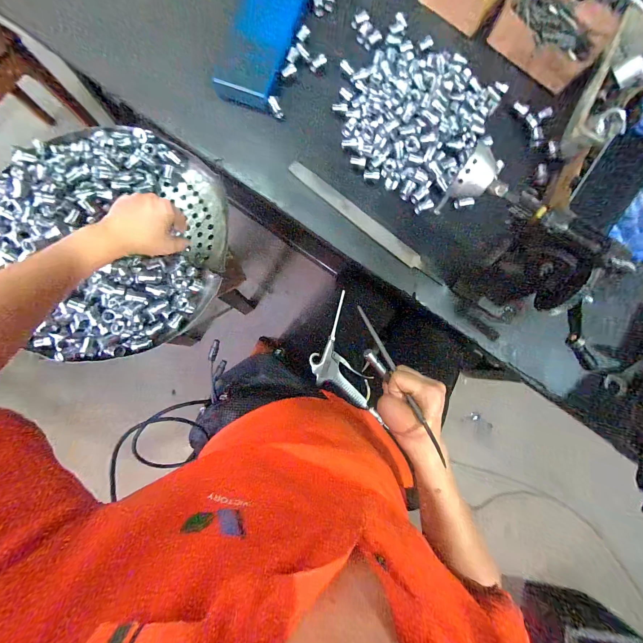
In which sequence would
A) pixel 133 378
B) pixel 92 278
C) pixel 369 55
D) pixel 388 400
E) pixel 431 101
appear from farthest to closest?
pixel 133 378
pixel 369 55
pixel 431 101
pixel 92 278
pixel 388 400

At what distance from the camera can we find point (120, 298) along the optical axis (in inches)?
16.51

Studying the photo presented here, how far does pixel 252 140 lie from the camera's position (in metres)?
0.486

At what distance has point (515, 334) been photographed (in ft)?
1.446

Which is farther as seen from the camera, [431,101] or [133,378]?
[133,378]

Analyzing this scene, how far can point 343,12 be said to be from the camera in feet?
1.630

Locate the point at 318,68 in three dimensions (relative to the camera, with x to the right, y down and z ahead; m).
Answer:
(-0.004, -0.418, 0.473)

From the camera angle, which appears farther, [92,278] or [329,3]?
[329,3]

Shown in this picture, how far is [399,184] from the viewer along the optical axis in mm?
454

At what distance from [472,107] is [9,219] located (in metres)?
0.742

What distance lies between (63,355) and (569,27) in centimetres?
96.7

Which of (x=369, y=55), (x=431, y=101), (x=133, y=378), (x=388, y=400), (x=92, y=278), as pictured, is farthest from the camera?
(x=133, y=378)

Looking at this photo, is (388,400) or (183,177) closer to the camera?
(388,400)

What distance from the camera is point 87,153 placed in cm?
46.9

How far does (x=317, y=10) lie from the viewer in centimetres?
49.1

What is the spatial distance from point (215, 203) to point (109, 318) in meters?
0.248

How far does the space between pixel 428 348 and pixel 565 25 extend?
59.9cm

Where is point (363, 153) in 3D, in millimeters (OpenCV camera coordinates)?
(67, -263, 449)

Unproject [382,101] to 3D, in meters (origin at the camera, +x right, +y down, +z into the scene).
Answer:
(0.096, -0.344, 0.448)

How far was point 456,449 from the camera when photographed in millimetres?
1089

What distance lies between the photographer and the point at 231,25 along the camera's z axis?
494 mm

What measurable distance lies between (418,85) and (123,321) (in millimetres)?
582

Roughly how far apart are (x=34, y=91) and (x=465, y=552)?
1.676 m
